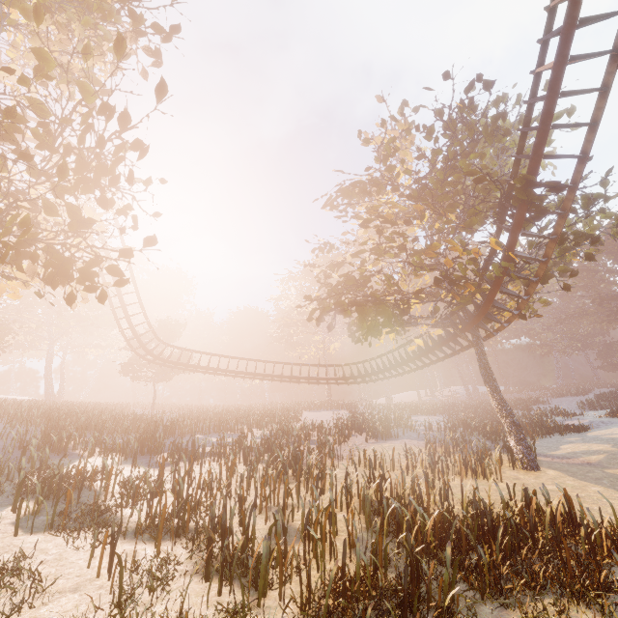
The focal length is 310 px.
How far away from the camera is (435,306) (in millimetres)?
15664

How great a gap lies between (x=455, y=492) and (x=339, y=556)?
6.31 meters

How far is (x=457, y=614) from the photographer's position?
5219mm

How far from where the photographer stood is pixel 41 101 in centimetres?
609

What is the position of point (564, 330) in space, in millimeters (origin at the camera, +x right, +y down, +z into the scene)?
(60236, 5124, 72875)

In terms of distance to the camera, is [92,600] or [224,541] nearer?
[92,600]

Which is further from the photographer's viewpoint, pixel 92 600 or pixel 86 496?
pixel 86 496

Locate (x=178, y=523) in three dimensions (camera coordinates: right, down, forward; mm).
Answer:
(-3181, 5223, 7512)

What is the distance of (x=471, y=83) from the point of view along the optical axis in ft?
46.2

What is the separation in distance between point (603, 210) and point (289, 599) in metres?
15.9

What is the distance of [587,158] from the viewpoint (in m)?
10.2

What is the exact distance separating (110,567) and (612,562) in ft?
35.9

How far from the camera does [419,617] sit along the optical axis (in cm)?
489

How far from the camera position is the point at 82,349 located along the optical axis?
2063 inches

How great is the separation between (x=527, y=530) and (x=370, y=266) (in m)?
16.7

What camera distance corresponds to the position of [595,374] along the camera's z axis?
69750mm

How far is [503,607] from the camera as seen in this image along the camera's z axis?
5.68 meters

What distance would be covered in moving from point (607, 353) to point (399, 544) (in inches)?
2802

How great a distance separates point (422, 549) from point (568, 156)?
12621 millimetres

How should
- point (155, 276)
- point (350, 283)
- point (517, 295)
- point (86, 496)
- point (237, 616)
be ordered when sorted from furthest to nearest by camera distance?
point (155, 276), point (350, 283), point (517, 295), point (86, 496), point (237, 616)

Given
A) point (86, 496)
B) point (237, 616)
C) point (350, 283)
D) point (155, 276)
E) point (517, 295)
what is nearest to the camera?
point (237, 616)

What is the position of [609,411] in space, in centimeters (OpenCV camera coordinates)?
(2747, 939, 2822)

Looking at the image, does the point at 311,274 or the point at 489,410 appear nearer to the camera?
the point at 489,410
